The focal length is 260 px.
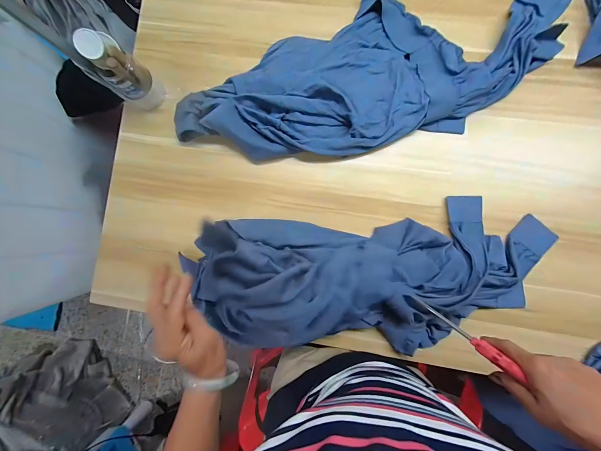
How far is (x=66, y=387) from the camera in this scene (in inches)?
46.87

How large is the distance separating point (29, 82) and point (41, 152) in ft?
0.68

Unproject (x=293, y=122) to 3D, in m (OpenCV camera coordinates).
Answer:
(-0.015, -0.223, 0.557)

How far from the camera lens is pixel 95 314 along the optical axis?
1.29 metres

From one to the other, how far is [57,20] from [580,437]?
4.681ft

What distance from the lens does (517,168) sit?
0.53 metres

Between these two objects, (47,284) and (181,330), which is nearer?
(181,330)

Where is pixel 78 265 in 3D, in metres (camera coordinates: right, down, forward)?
(-0.870, 0.157, 1.006)

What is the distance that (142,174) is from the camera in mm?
614

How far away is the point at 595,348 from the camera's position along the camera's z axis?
20.05 inches

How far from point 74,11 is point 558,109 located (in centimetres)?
132.4

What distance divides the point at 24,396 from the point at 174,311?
4.727 feet

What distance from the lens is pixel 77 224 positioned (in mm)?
1005

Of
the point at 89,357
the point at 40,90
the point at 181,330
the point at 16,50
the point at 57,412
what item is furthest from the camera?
the point at 89,357

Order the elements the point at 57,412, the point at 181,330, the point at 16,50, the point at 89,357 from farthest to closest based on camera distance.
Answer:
the point at 89,357, the point at 57,412, the point at 16,50, the point at 181,330

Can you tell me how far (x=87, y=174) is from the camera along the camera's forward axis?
97.6cm

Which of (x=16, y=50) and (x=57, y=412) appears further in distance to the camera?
(x=57, y=412)

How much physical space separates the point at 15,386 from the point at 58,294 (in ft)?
1.91

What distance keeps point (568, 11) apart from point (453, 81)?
0.29m

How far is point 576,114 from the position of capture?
0.56 metres

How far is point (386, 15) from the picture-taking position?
1.836ft

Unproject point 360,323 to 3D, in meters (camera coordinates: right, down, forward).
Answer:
(0.121, 0.199, 0.524)

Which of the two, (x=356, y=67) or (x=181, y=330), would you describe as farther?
(x=356, y=67)
